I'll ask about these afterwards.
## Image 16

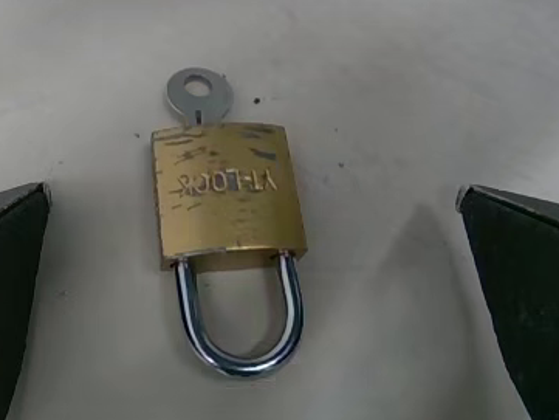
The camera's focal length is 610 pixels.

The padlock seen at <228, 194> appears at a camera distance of 9.9cm.
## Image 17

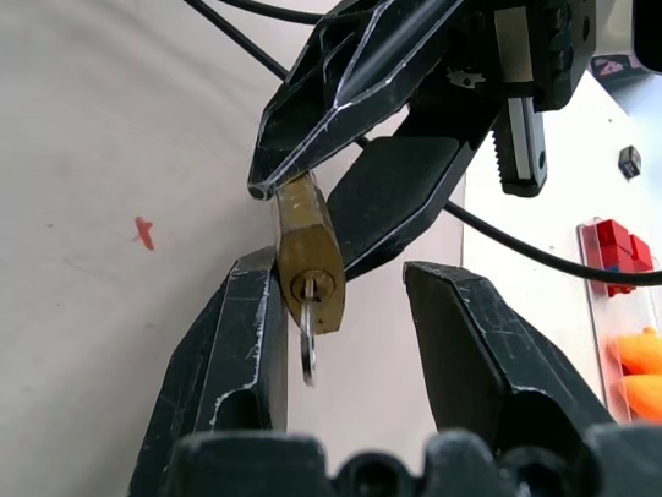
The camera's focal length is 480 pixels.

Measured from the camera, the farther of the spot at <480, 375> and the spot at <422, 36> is the spot at <422, 36>.
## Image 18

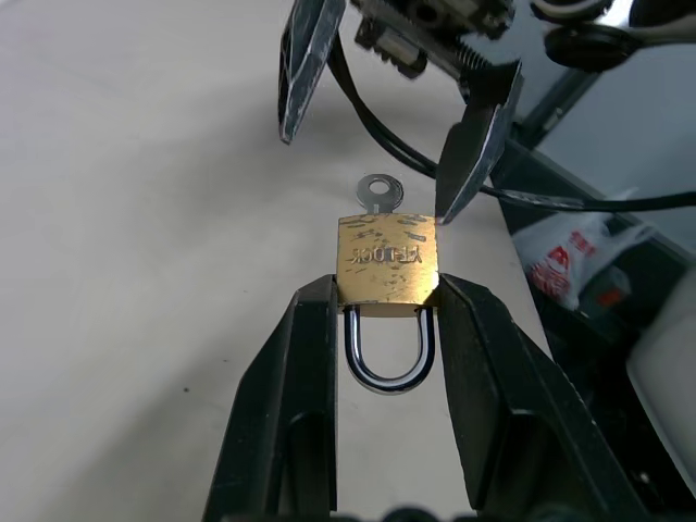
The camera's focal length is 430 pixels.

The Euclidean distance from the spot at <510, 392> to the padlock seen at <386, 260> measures 4.3cm.
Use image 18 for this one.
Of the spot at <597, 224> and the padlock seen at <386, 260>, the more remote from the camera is the spot at <597, 224>.
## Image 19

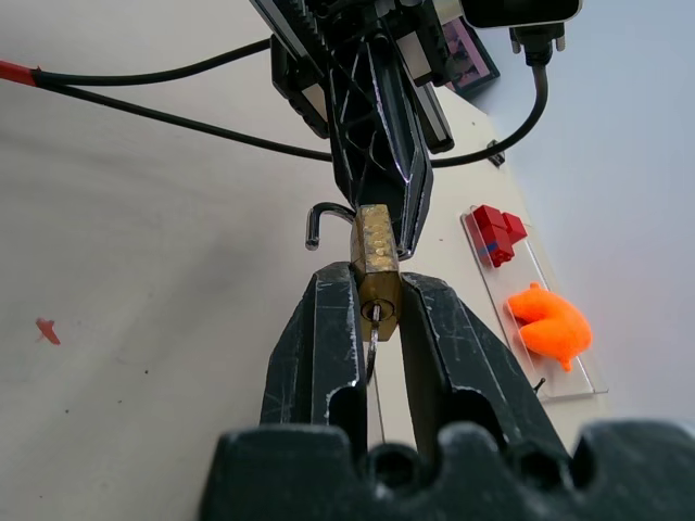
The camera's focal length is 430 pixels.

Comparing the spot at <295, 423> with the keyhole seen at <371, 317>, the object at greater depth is the keyhole seen at <371, 317>.
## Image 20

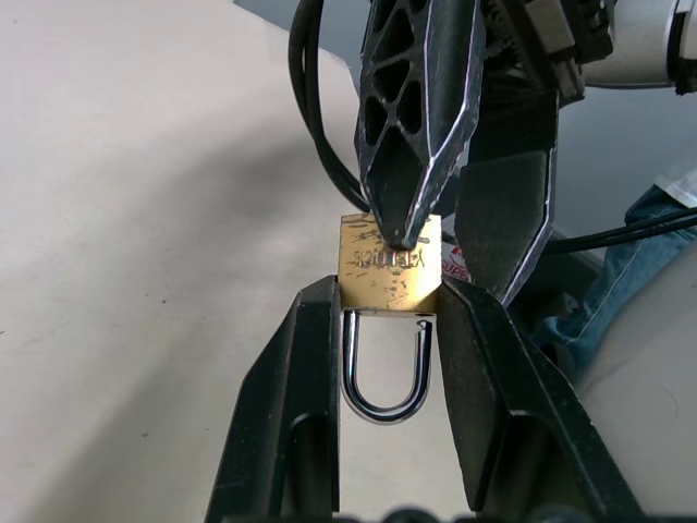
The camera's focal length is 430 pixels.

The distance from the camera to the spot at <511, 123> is 13.2cm.
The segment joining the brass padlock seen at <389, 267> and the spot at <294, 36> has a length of 8.8cm.
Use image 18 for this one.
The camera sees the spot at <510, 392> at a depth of 6.1cm.
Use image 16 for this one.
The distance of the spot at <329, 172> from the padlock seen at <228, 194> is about 2.4cm.
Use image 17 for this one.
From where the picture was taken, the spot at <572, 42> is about 10.6cm away.
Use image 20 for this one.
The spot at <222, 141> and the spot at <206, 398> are 20.4cm apart.
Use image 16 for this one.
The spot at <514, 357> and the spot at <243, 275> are 4.1cm apart.
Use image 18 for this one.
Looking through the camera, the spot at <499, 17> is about 16.5cm away.
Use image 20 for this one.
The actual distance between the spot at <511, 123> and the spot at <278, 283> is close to 15.3cm.
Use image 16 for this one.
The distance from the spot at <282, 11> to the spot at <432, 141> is 4.2cm.
